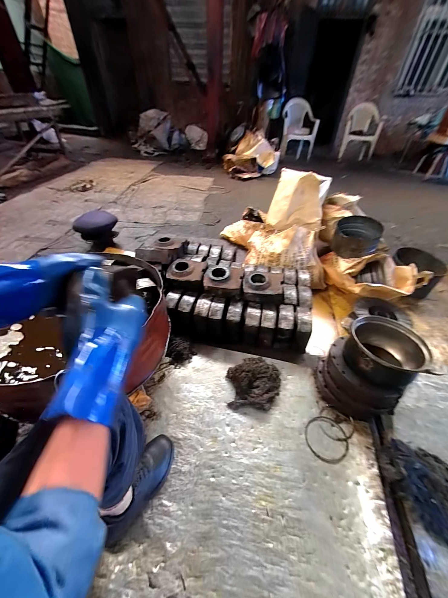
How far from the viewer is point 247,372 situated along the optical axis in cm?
84.9

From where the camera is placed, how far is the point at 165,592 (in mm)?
516

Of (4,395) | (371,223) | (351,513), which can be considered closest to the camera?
(4,395)

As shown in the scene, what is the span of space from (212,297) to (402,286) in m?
0.953

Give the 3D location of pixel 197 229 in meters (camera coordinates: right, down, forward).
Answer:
(-0.215, -0.561, 1.875)

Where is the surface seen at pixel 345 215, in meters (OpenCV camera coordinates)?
(0.796, -0.551, 1.518)

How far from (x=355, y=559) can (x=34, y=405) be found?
0.843 meters

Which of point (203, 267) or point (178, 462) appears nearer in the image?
point (178, 462)

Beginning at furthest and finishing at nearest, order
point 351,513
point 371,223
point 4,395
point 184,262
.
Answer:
point 371,223, point 184,262, point 351,513, point 4,395

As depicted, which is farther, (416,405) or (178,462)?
(416,405)

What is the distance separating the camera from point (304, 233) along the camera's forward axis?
130.2 centimetres

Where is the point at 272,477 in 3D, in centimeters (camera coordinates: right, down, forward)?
(14.2, 52.2, 67.7)

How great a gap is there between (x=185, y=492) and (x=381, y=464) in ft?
1.895

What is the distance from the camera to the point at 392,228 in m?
2.073

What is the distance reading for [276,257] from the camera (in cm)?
126.7

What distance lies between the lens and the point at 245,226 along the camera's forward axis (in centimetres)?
168.1

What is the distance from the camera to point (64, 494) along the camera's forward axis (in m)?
0.238

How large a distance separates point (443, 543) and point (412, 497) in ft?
0.317

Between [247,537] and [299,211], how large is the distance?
152.2cm

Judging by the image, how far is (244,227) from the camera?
1.681 metres

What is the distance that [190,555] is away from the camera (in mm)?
562

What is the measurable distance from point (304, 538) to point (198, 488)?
0.968 ft

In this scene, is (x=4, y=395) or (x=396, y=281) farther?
(x=396, y=281)
